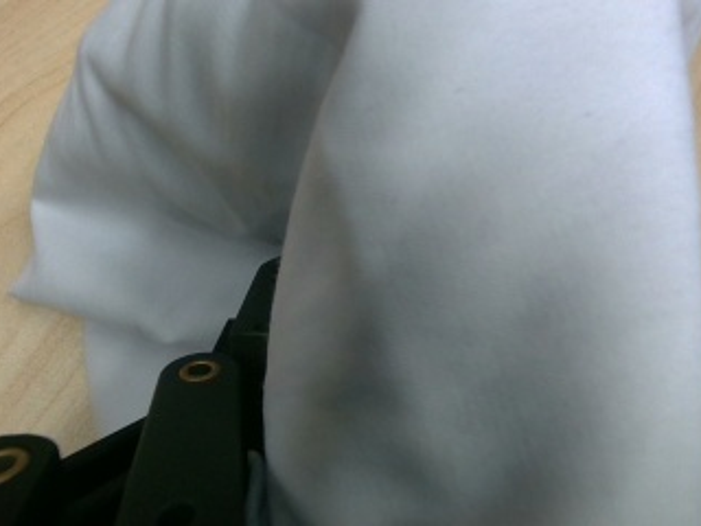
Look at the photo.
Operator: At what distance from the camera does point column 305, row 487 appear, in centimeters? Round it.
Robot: 7 centimeters
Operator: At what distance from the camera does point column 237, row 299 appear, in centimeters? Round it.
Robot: 11 centimeters
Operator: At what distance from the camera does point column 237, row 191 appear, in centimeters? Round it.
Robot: 10 centimeters
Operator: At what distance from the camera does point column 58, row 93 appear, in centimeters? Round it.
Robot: 13 centimeters
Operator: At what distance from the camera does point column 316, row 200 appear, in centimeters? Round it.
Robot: 7 centimeters
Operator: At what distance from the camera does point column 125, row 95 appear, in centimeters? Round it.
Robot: 10 centimeters
